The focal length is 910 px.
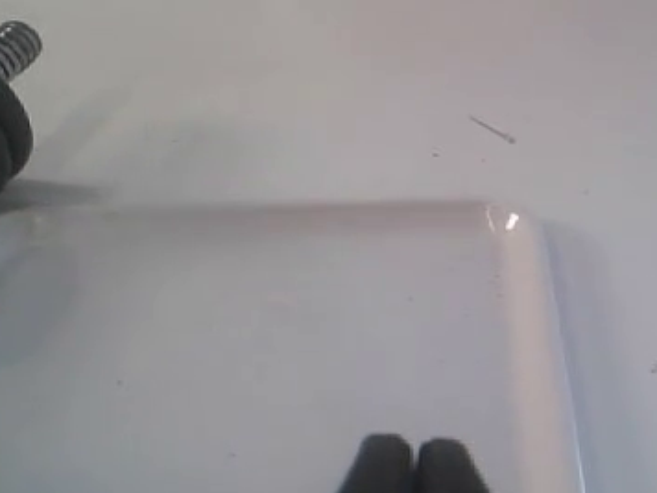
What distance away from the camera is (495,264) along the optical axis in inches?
14.67

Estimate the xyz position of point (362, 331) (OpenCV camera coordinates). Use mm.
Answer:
(13, 33, 355)

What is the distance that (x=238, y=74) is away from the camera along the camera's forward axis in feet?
1.798

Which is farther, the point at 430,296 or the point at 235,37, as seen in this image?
the point at 235,37

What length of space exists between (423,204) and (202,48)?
23.3 centimetres

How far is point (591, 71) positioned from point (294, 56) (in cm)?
17.8

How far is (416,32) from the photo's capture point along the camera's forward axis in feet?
1.840

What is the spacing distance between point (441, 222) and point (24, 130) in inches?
7.82

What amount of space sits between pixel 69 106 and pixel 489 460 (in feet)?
1.158

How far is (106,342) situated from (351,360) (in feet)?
0.335

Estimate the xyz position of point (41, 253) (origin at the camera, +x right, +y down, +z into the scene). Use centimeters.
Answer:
(-12.9, 0.3, 42.8)

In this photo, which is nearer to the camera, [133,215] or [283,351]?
[283,351]

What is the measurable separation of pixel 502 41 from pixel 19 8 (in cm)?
35.5

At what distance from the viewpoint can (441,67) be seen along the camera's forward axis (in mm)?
520

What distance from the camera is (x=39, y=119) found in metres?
0.535

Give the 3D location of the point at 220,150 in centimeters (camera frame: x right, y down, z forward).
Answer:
(-5.6, -5.0, 48.2)

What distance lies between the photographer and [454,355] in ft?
1.104

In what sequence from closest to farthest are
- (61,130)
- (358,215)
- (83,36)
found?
1. (358,215)
2. (61,130)
3. (83,36)

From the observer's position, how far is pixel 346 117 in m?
0.491

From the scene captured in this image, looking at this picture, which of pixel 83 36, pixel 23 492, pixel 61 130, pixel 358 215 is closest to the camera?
pixel 23 492

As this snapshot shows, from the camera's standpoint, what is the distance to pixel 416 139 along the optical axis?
0.462 m

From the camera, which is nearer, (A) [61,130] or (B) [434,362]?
(B) [434,362]

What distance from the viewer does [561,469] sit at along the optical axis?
28.6cm
